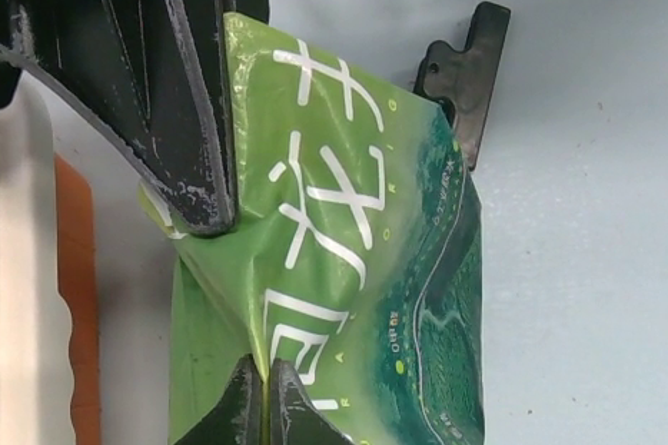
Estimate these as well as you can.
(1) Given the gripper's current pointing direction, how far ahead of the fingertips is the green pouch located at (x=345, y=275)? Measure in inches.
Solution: About 1 inch.
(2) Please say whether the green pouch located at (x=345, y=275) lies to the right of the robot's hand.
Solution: Yes.
